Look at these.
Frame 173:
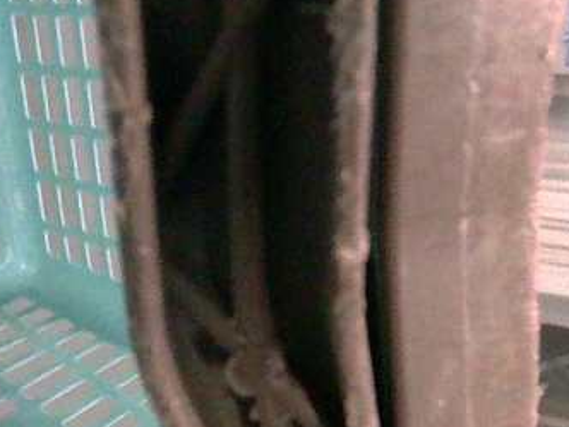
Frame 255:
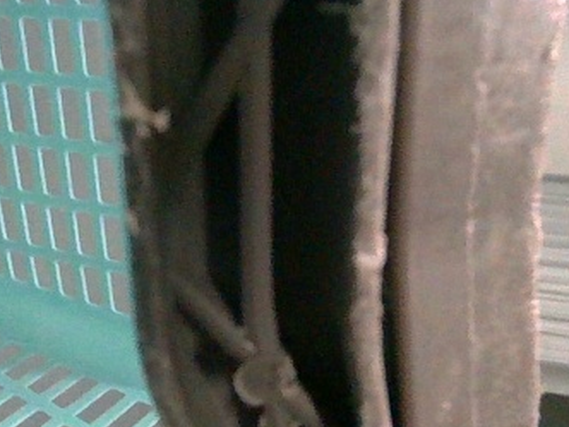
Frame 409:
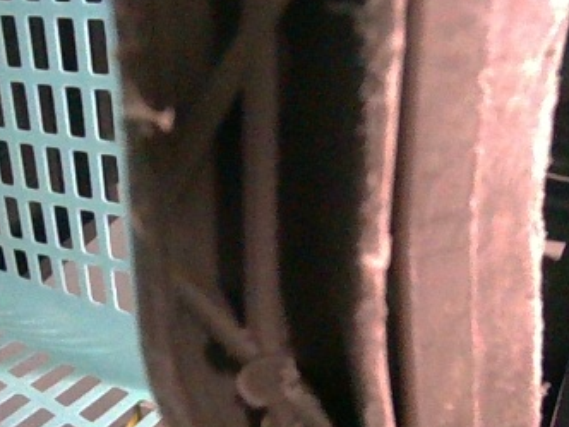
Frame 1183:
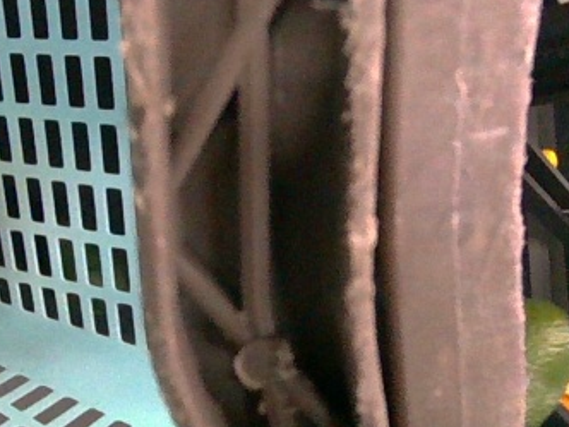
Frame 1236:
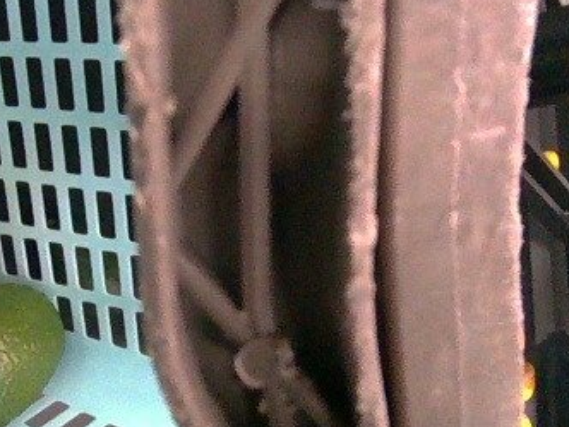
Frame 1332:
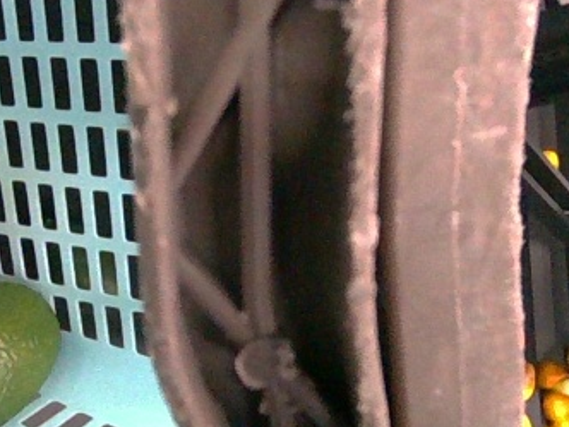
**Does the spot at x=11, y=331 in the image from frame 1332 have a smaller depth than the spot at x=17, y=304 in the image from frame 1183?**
Yes

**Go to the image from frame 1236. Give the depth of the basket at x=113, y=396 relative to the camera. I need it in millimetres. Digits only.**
297

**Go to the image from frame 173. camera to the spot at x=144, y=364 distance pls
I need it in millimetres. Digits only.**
69

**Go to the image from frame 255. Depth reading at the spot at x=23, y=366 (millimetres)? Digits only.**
311

